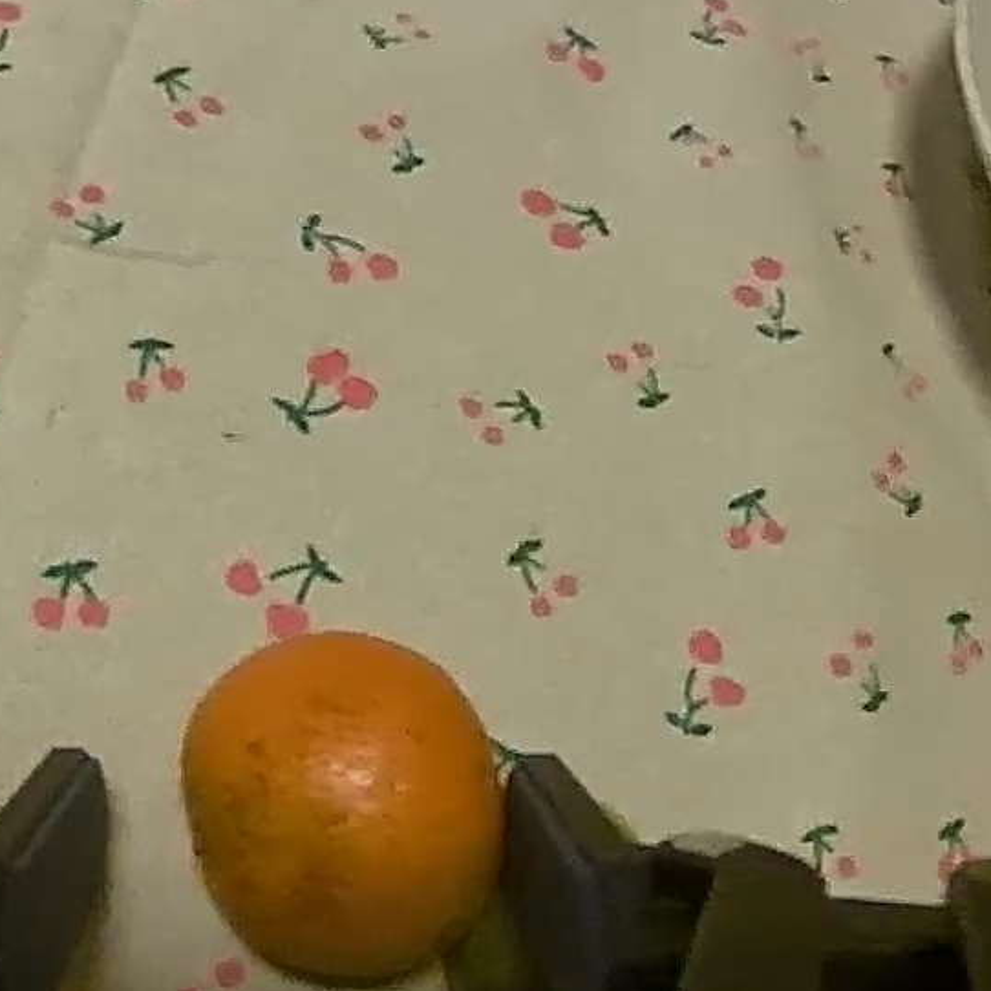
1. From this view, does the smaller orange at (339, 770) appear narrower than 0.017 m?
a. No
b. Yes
a. No
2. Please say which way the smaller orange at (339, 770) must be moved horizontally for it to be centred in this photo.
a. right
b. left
a. right
